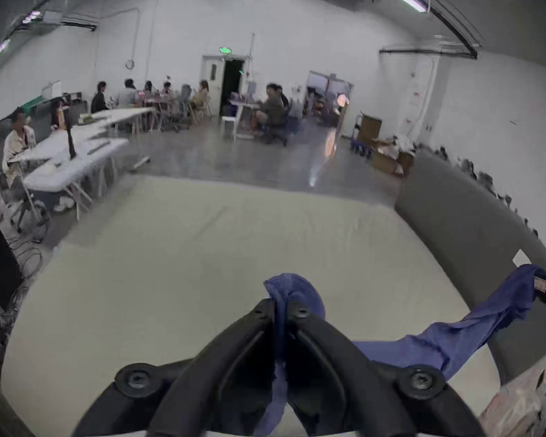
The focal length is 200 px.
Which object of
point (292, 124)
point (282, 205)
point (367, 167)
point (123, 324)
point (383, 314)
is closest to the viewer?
point (123, 324)

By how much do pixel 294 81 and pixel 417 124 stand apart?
4.750 m

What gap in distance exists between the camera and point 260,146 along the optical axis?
3724 millimetres

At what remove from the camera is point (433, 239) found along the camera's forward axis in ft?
3.108

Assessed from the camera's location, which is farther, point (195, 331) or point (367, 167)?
point (367, 167)

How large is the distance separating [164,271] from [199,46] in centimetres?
702.7

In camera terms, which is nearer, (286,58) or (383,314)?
(383,314)

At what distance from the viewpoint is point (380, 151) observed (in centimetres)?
398.1

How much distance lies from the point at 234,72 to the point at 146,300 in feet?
22.364

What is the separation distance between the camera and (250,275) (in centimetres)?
67.7

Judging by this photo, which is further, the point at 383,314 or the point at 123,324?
the point at 383,314

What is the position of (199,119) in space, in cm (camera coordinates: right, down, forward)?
(-205.8, -270.5, 476.0)

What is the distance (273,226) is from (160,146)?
319.9 cm

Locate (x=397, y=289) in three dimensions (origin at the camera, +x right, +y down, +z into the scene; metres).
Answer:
(0.533, 0.309, 0.708)

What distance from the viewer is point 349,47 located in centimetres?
469.4

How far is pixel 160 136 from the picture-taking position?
345.5cm

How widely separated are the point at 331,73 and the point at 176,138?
17.952 ft

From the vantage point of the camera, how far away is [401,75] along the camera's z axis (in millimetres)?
5180

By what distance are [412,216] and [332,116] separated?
255.29 inches

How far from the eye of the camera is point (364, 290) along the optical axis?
27.08 inches

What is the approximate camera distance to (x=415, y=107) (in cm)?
536.7

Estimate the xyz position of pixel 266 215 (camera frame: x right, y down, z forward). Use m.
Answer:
(-0.033, -0.017, 0.991)

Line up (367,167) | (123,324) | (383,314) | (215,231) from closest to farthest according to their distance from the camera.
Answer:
(123,324)
(383,314)
(215,231)
(367,167)
